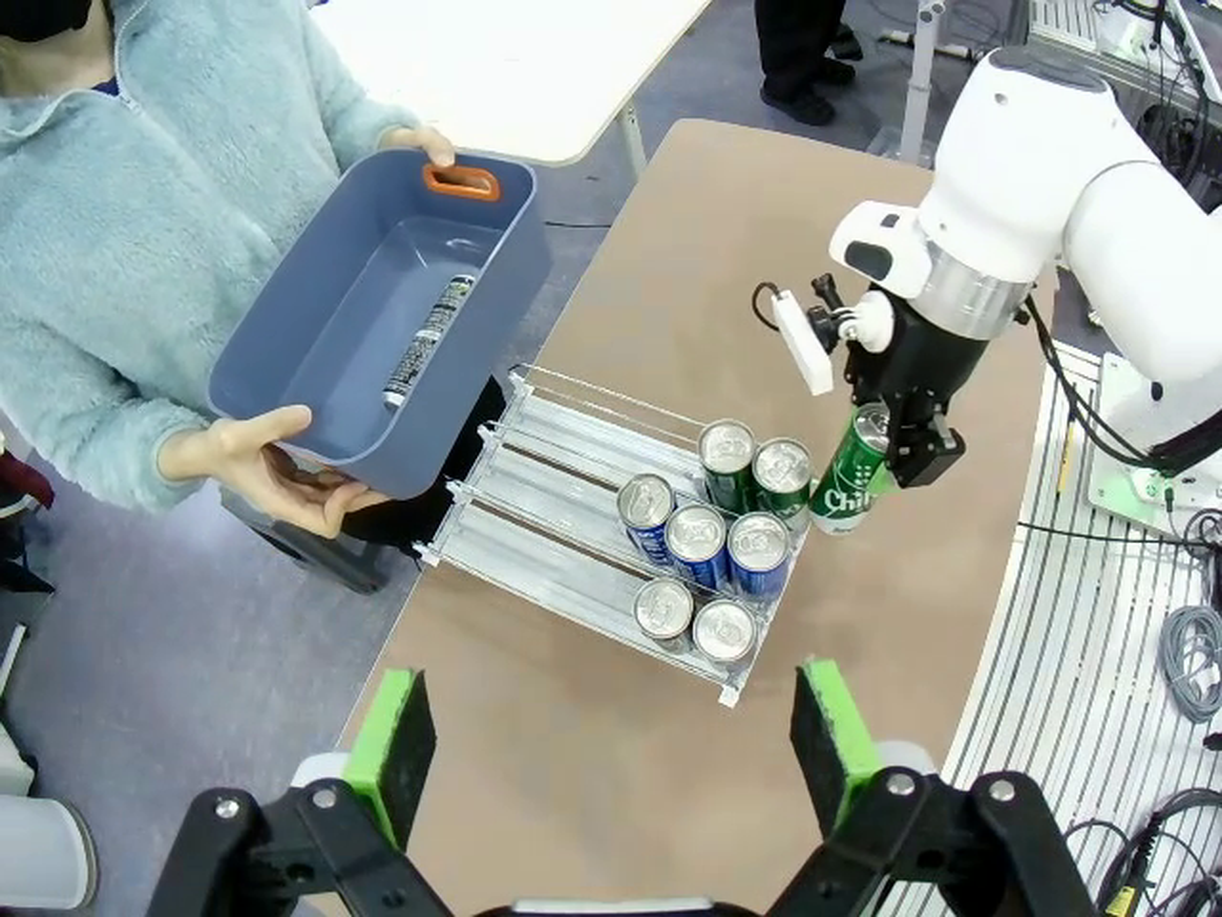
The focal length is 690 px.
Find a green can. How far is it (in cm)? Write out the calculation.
Pixel: (728, 440)
Opposite edges: (703, 467), (751, 467)
Size in pixels = 751 − 703 = 48 px
Physical size ≈ 4.1 cm
Distance from the camera = focal length × physical size ÷ size in pixels = 690 × 4.1 ÷ 48 = 58.9 cm
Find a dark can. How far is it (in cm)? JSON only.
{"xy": [646, 497], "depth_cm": 59.3}
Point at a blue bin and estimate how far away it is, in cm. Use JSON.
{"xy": [319, 342], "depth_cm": 60.9}
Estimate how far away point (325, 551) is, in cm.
150.8
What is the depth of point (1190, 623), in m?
0.65
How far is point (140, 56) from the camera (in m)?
0.41
